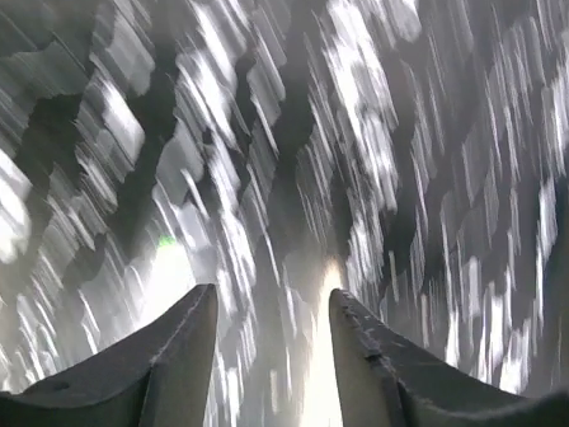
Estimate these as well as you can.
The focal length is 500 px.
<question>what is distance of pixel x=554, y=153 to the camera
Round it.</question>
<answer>About 44 cm.</answer>
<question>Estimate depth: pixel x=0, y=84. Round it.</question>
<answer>It's 27 cm away.</answer>
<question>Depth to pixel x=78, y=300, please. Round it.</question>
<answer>Approximately 29 cm.</answer>
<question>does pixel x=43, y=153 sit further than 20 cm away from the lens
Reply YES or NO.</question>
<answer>YES.</answer>
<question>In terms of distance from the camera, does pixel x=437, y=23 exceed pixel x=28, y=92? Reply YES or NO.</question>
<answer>YES.</answer>
